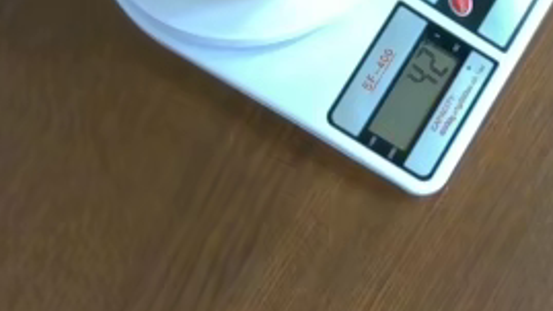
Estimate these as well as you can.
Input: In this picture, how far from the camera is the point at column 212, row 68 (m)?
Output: 0.324m, roughly.
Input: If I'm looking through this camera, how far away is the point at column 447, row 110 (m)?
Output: Somewhere near 0.306m.
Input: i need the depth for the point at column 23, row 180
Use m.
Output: 0.350m from the camera.
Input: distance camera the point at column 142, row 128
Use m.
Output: Roughly 0.346m from the viewpoint.
